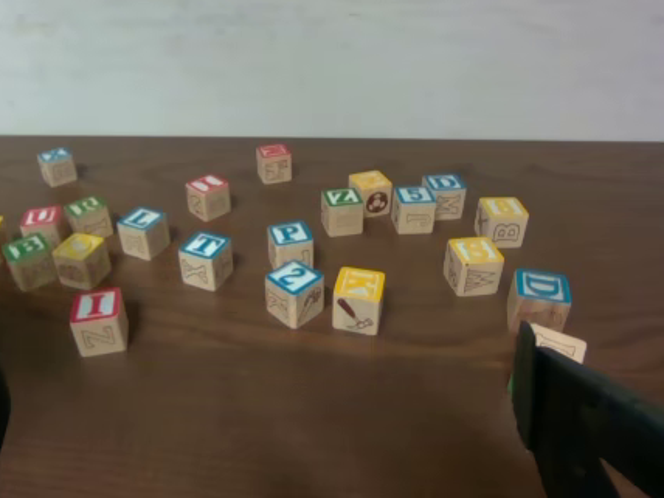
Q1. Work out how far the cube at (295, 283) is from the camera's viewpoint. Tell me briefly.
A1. 335 millimetres, roughly.

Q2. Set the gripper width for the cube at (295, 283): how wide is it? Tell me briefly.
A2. roughly 39 millimetres

